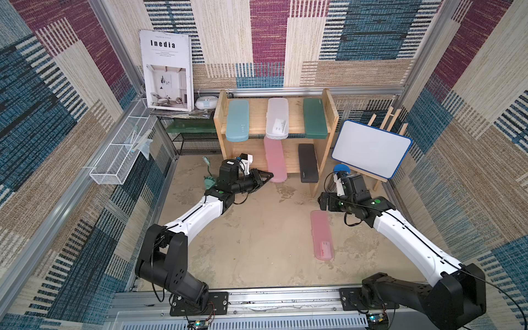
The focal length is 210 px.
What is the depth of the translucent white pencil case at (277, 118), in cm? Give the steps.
True span ≈ 7.6 cm
Endpoints: (266, 118), (288, 118)
Apparent span = 288 - 266 = 22 px
Distance from the camera = focal length * true span / apparent span = 210 * 7.6 / 22 = 72.5 cm
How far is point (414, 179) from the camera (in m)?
0.947
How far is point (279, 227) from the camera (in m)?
0.941
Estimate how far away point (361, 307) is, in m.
0.735
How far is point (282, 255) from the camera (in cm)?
86.2
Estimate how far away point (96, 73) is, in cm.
70.7
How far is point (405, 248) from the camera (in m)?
0.486
